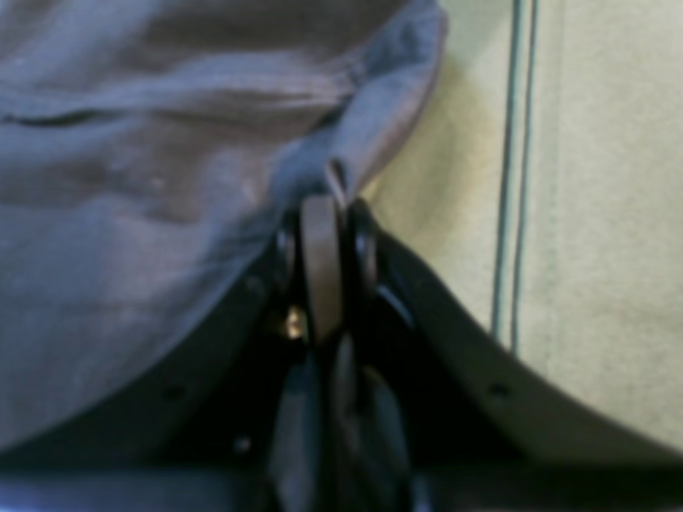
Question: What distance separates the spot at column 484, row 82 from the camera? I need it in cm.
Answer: It's about 12.8 cm away.

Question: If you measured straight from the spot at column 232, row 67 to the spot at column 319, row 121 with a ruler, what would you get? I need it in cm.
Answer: 3.4 cm or so.

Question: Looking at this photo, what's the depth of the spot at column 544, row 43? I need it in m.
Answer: 0.129 m.

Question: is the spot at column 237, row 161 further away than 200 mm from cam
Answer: No

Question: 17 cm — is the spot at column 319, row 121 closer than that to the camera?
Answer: Yes

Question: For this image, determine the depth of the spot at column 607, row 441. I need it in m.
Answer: Depth: 0.050 m.

